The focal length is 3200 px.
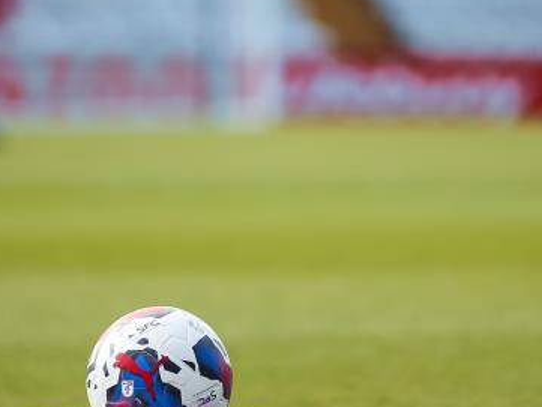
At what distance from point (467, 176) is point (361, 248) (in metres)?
18.1

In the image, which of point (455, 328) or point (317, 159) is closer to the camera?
point (455, 328)

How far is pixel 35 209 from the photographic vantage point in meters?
39.3

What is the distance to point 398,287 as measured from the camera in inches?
1014

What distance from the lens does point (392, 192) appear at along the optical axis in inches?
1748

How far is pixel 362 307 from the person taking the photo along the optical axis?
23.5 meters

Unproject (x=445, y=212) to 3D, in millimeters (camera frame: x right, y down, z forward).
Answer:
(2109, 109, 38796)

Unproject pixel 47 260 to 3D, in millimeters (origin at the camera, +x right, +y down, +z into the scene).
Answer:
(-2062, 526, 29500)

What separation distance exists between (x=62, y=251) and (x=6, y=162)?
951 inches

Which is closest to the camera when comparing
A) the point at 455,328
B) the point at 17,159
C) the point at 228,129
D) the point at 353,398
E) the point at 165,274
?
the point at 353,398

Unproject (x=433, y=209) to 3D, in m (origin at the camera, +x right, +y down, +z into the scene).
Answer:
(2.00, 0.07, 39.55)

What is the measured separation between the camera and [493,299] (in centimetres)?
2410

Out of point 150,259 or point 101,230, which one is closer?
point 150,259

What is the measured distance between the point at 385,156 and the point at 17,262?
29690 mm

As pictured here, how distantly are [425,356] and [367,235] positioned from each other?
15.2 m

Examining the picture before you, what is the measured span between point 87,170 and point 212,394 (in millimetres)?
41303

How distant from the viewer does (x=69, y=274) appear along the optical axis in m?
27.4

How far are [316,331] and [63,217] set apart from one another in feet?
54.4

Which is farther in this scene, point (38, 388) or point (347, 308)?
point (347, 308)

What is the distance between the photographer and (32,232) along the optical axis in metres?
34.5

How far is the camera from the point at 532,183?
46.8 metres

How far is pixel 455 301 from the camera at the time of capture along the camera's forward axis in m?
23.9

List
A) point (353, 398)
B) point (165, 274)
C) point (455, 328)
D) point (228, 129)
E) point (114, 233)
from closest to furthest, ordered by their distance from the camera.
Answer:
1. point (353, 398)
2. point (455, 328)
3. point (165, 274)
4. point (114, 233)
5. point (228, 129)
